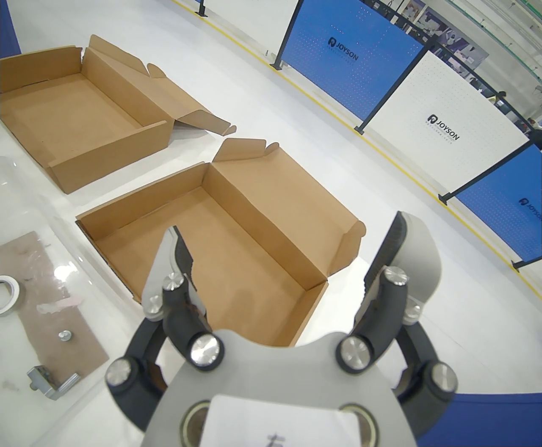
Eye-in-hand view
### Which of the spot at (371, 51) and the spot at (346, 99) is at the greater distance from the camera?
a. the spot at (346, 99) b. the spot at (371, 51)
a

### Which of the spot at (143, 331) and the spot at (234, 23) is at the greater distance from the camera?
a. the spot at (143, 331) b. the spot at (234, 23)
b

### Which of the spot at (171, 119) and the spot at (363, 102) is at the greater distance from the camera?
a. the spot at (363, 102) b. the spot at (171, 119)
a

